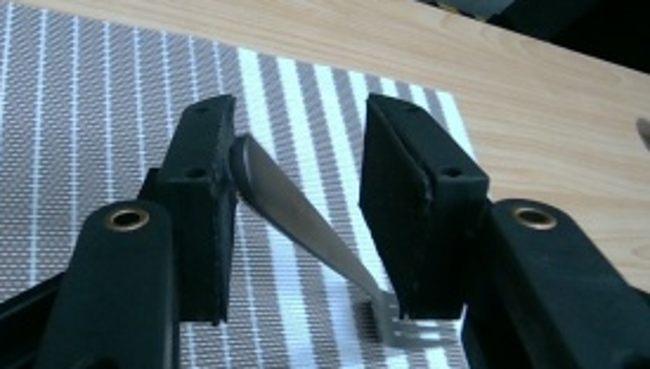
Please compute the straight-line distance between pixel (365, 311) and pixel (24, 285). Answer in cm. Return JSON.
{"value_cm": 13.3}
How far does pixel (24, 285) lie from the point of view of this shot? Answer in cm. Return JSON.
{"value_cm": 15.5}
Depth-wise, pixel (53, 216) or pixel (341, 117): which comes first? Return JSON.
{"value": "pixel (53, 216)"}
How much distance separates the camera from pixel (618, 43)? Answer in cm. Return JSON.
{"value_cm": 146.2}
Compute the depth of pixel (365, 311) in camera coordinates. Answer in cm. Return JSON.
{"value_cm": 22.3}
